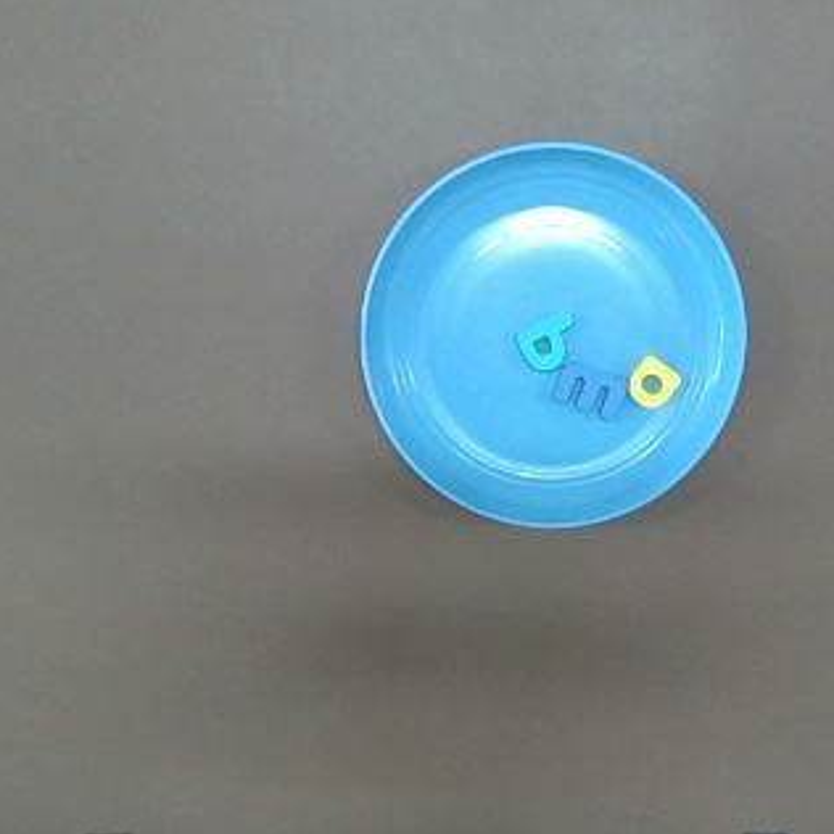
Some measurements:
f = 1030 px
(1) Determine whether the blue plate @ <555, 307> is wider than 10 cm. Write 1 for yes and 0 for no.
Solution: 1
